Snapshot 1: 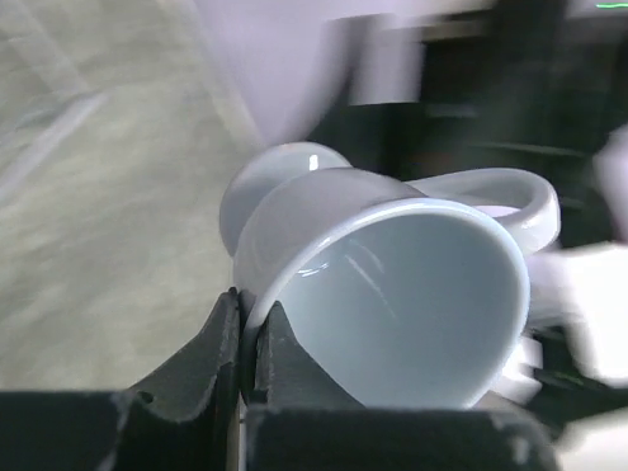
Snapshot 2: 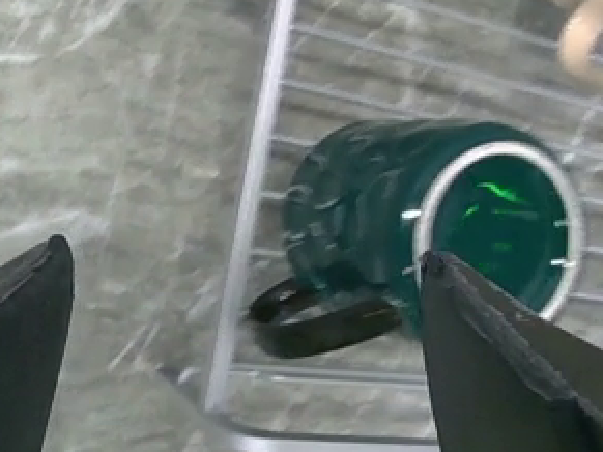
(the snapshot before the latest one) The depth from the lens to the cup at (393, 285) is 17.5 cm.
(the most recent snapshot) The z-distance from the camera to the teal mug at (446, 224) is 28.6 cm.
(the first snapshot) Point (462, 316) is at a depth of 16.7 cm.
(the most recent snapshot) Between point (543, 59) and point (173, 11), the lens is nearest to point (173, 11).
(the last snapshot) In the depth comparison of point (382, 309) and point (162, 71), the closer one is point (382, 309).
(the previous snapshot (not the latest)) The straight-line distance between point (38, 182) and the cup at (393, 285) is 38.2 cm.
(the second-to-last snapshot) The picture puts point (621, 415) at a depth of 49.3 cm.
